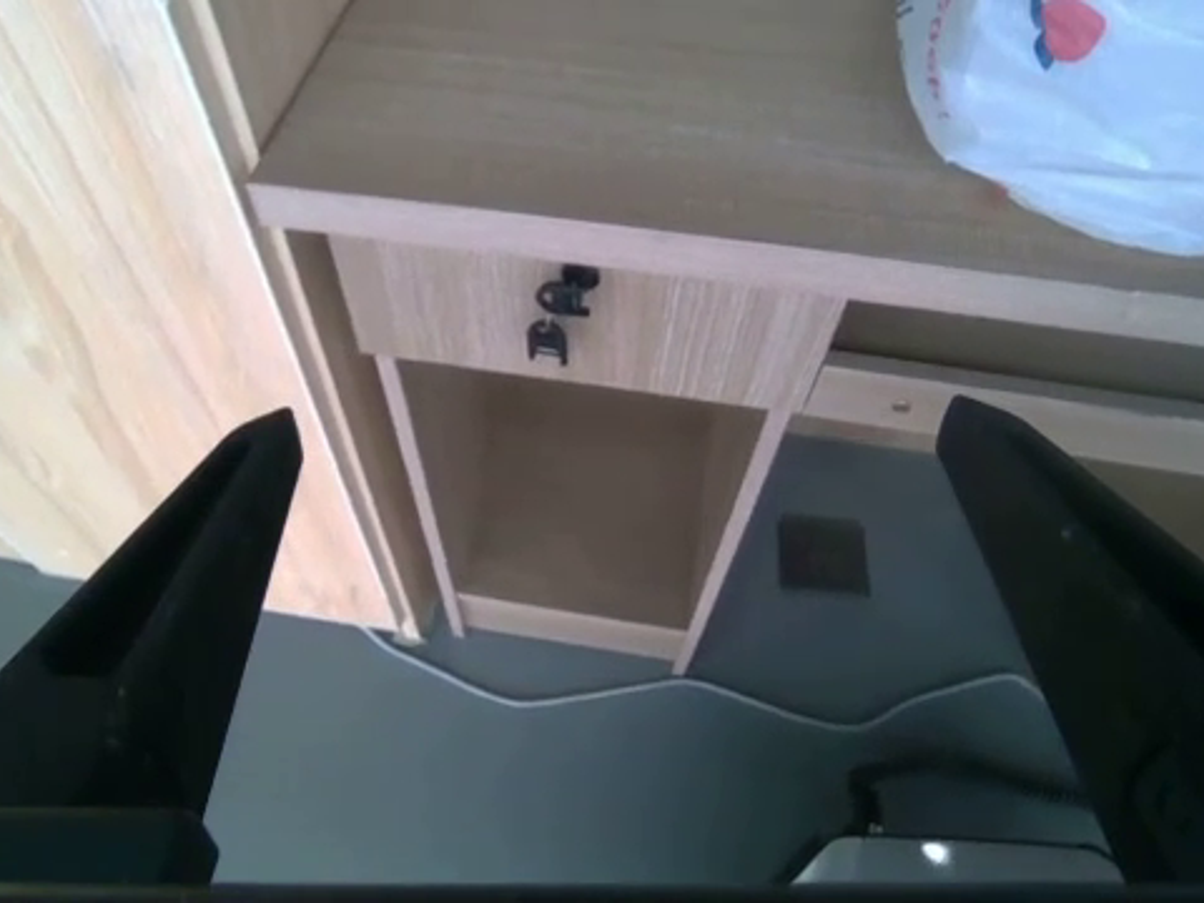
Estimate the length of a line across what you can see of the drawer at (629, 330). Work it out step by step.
True span ≈ 26.2 cm
Opposite edges: (348, 296), (813, 353)
Span in pixels = sqrt((813 - 348)^2 + (353 - 296)^2) = 468 px
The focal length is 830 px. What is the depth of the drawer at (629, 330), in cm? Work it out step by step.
Depth = focal length * true span / span in pixels = 830 * 26.2 / 468 = 46.5 cm
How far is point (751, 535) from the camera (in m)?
1.03
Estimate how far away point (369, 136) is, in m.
0.41
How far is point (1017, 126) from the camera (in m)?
0.34
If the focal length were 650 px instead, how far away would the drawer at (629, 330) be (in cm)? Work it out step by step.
Depth = focal length * true span / span in pixels = 650 * 26.2 / 468 = 36.4 cm
